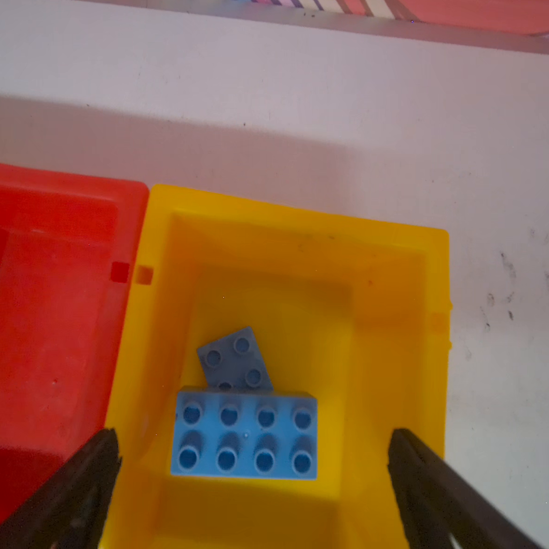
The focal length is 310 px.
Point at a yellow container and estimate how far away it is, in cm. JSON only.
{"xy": [337, 287], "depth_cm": 19.2}
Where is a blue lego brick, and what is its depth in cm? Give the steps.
Location: (240, 435)
Edge pixels: (174, 431), (317, 436)
Span in the image = sqrt((317 - 174)^2 + (436 - 431)^2) = 143 px
Actual span ≈ 6.3 cm
Depth = focal length * actual span / span in the image = 310 * 6.3 / 143 = 13.7 cm
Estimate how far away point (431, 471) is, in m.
0.075
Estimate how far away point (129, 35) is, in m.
0.232
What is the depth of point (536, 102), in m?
0.227
